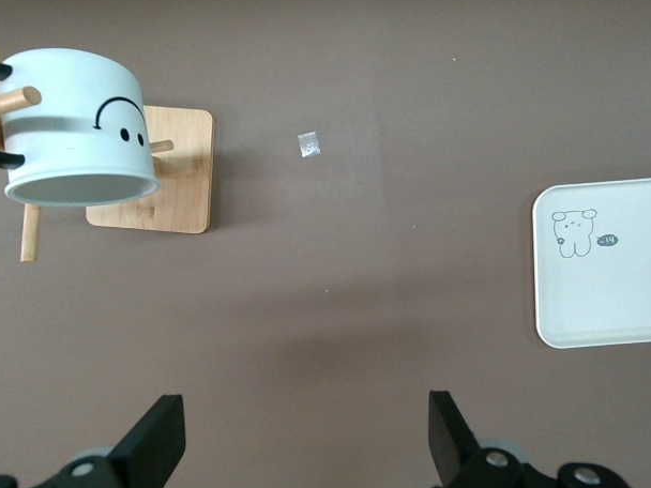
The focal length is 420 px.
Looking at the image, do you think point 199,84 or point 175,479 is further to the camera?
point 175,479

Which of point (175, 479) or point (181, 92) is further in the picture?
point (175, 479)

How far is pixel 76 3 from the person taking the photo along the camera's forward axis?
1.759 feet

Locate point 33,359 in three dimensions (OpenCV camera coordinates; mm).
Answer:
(-404, 160, 579)

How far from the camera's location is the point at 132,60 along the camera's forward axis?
540 mm

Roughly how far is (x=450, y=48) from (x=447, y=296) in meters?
0.32

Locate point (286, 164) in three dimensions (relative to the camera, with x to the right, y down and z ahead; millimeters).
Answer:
(-51, -104, 546)

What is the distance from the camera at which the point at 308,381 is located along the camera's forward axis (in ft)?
1.87

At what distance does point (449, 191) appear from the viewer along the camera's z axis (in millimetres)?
542

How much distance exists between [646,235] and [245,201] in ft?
1.75

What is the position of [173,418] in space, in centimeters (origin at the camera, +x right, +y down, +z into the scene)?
(-5.2, 6.0, 14.2)

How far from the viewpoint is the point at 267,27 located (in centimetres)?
53.2

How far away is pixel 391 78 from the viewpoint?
53.2cm

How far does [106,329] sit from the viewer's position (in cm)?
57.2

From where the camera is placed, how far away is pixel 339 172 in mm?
544

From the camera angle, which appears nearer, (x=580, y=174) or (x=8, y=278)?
(x=580, y=174)

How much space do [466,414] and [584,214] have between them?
0.31 metres

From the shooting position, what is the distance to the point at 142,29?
537 millimetres

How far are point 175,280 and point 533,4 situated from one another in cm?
58.9

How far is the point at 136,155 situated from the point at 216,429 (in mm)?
432

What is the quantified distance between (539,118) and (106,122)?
500 mm
